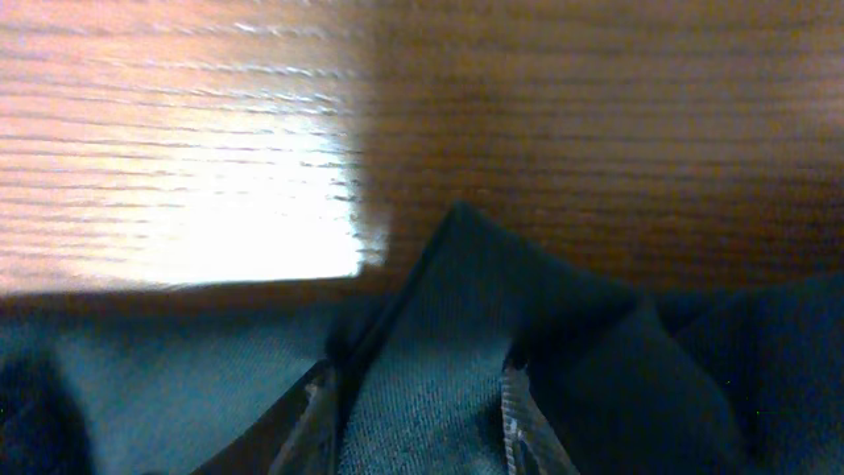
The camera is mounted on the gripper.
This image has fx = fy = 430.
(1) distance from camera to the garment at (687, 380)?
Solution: Approximately 90mm
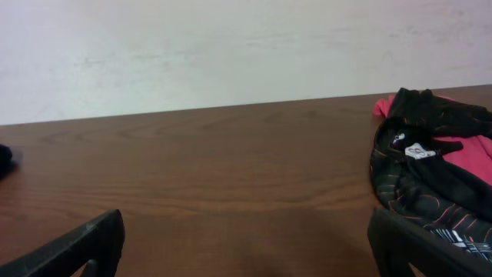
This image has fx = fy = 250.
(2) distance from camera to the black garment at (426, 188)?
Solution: Approximately 285mm
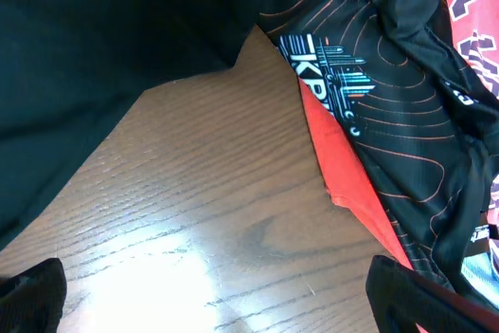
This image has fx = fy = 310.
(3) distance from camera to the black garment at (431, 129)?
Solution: Approximately 204mm
